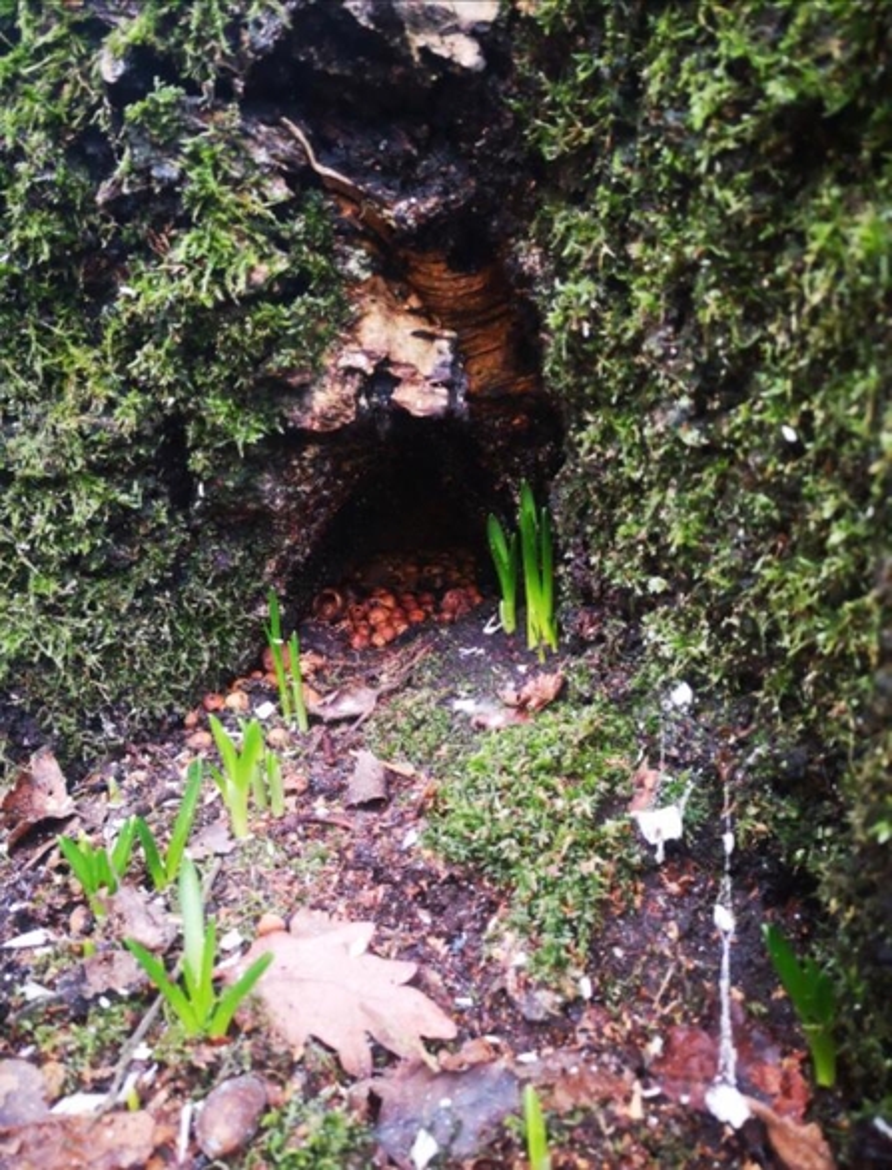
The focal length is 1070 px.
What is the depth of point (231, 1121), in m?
0.363
